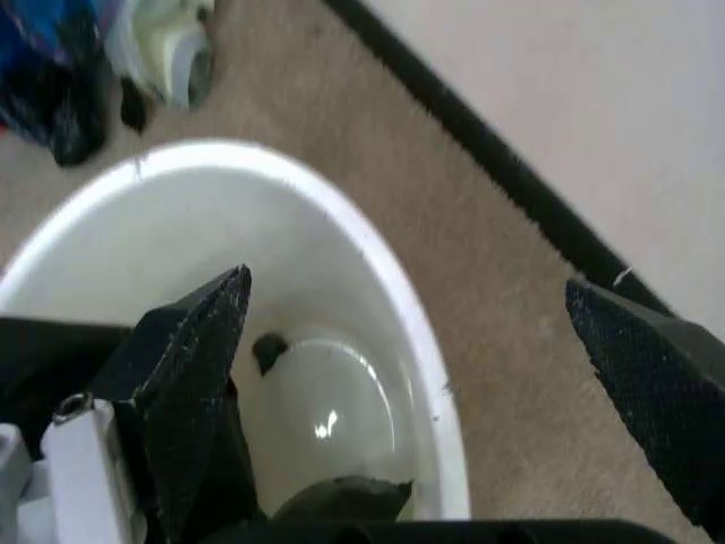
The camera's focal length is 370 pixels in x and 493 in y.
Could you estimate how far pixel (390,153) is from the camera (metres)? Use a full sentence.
Measured from the camera, pixel (390,153) is 0.477 m away.
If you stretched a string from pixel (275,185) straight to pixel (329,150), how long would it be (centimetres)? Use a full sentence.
The segment joining pixel (275,185) and pixel (329,150) has a length of 31.7 cm.
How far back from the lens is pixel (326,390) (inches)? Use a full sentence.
In camera coordinates, pixel (326,390) has a depth of 16.1 in.
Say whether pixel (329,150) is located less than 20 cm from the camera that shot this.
no
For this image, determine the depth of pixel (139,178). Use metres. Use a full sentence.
The z-distance from the camera to pixel (139,178) is 0.192 m.
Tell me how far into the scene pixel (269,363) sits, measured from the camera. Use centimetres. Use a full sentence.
Pixel (269,363) is at a depth of 41.9 cm.
